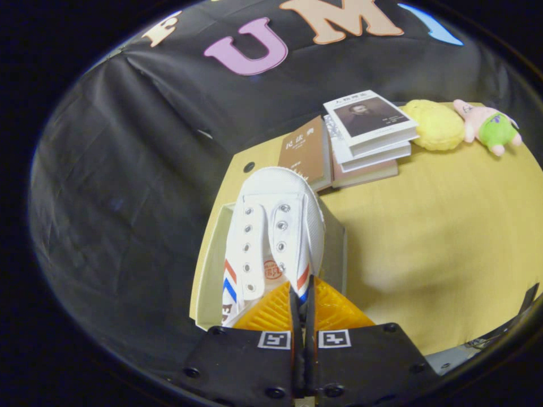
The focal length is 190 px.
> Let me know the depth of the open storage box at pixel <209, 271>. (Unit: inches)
10.4 inches
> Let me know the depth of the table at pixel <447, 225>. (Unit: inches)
8.6 inches
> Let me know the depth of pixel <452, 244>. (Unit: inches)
7.8 inches
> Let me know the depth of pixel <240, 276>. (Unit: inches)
5.1 inches
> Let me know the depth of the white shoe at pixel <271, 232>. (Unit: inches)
5.5 inches
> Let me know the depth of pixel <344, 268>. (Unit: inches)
12.4 inches
